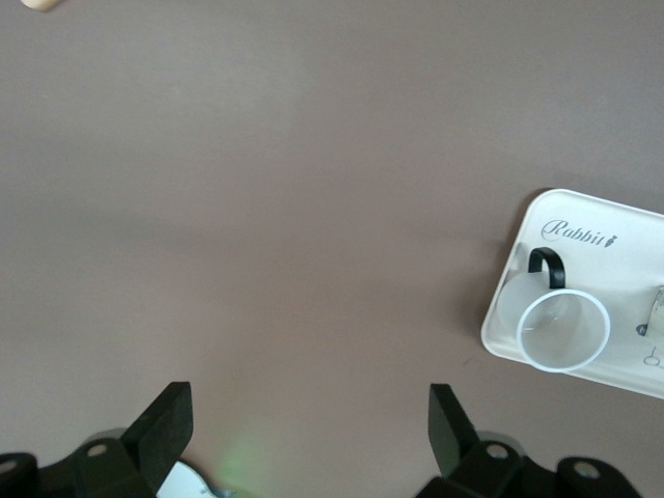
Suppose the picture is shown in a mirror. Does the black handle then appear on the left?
yes
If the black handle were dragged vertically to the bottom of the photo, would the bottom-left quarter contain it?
no
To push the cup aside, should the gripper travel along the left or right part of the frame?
right
